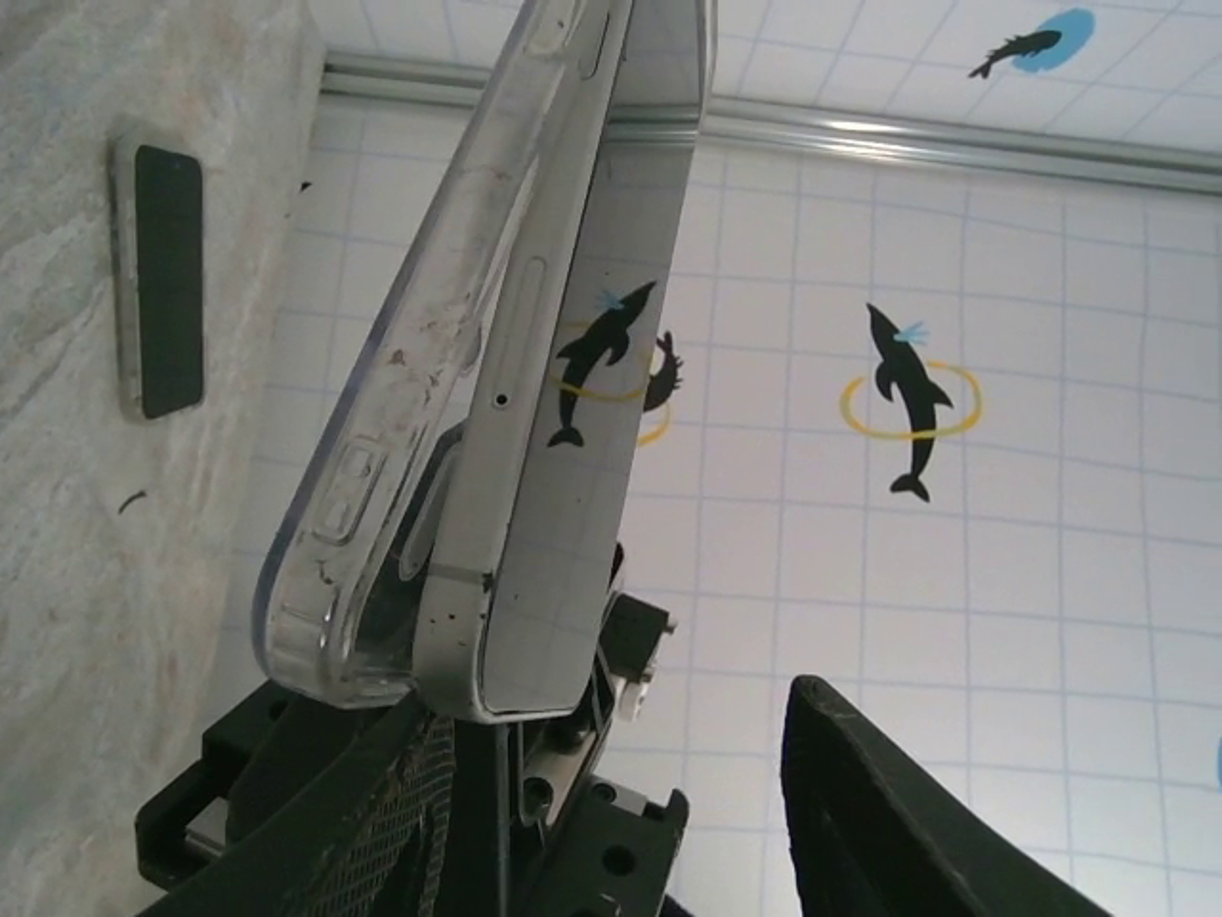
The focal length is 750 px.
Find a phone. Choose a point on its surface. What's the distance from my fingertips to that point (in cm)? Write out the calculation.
Where the fingertips would meet: pixel (619, 720), depth: about 9.6 cm
Phone: pixel (155, 172), depth: about 39.0 cm
Forward = object depth - fingertip depth = 39.0 - 9.6 = 29.4 cm
Right of the fingertips: about -24.0 cm
Down from the fingertips: about -18.5 cm
Total distance = sqrt(forward^2 + right^2 + down^2) = sqrt(29.4^2 + (-24.0)^2 + (-18.5)^2) = 42.2 cm
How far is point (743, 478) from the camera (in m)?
0.67
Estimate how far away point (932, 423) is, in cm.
69.4
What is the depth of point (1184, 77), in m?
0.63
